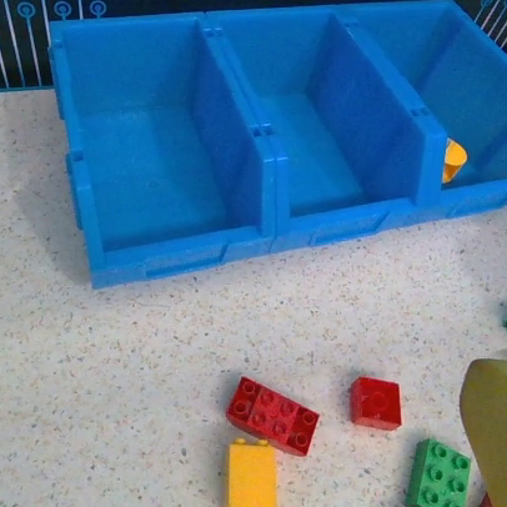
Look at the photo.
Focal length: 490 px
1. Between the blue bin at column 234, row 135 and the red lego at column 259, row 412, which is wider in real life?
the blue bin
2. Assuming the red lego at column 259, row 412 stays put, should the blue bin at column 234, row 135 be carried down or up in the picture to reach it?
down
